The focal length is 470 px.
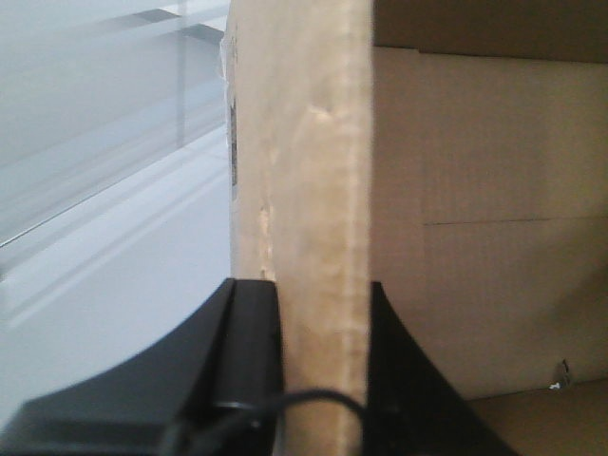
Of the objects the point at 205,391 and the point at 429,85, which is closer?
the point at 205,391

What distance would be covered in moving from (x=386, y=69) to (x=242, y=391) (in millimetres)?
317

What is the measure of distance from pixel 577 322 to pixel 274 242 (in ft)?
1.134

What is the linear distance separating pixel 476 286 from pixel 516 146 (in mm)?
113

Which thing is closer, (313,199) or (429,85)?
(313,199)

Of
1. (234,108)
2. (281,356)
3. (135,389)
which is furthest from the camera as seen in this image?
(234,108)

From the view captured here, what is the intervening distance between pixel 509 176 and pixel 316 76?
0.320 metres

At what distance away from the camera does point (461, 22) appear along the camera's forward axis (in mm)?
315

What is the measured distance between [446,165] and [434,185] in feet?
0.056

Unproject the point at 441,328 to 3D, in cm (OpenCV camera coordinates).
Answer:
(10.9, 8.9, 34.4)

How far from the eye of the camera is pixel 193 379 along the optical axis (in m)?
0.067

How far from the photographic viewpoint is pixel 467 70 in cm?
35.8

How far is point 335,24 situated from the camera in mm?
78

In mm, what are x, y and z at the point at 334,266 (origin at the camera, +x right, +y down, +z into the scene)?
(7, 10, 76)

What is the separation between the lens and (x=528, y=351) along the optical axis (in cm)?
35.5

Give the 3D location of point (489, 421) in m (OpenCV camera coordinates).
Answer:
(0.135, 0.148, 0.325)

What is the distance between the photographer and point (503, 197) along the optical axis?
0.361 m

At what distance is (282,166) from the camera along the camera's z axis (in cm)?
10.8

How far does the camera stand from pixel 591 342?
14.52 inches

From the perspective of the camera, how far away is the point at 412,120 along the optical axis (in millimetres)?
350

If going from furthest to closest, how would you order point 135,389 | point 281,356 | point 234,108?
point 234,108 > point 281,356 > point 135,389

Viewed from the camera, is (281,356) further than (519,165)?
No

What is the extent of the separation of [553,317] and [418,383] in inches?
13.32
